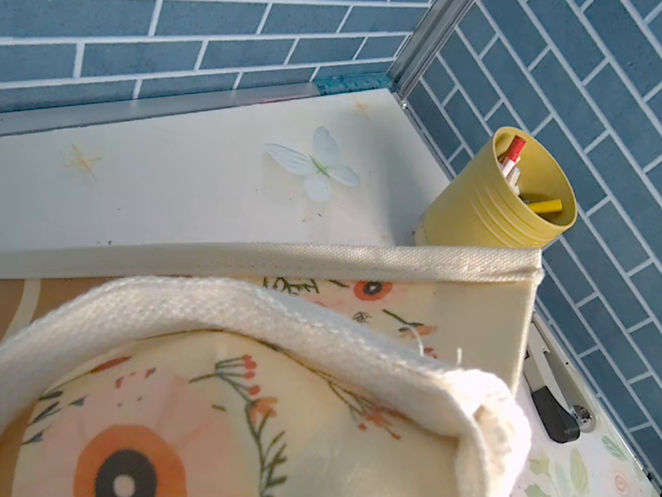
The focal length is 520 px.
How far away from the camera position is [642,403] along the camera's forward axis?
68.5 cm

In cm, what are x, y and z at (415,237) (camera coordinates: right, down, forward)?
(10.2, -0.6, 62.3)

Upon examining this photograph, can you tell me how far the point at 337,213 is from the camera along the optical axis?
599 mm

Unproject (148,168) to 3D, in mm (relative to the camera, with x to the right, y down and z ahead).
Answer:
(-166, -62, 500)

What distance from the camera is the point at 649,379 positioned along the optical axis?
67.2cm

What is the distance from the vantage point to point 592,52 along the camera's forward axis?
0.655m

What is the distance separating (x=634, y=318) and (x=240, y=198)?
0.531 meters

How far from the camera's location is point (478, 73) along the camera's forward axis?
758 mm

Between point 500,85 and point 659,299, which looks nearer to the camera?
point 659,299

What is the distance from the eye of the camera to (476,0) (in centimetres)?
73.8

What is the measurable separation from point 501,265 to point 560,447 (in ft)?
1.772

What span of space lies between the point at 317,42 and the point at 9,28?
32.4 cm

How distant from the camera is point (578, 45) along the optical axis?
666mm

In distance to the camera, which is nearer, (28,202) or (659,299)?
(28,202)

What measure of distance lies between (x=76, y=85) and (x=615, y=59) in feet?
1.900

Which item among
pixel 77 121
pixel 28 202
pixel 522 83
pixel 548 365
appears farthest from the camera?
pixel 522 83

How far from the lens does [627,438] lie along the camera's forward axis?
0.707 metres

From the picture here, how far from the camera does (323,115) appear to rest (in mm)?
669

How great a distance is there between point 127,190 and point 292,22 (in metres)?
0.250

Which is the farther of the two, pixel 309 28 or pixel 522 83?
pixel 522 83

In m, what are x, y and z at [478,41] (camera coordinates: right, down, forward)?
(0.201, -0.251, 0.749)

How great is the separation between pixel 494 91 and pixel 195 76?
404mm

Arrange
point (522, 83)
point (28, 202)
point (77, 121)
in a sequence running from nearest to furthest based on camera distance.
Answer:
point (28, 202)
point (77, 121)
point (522, 83)
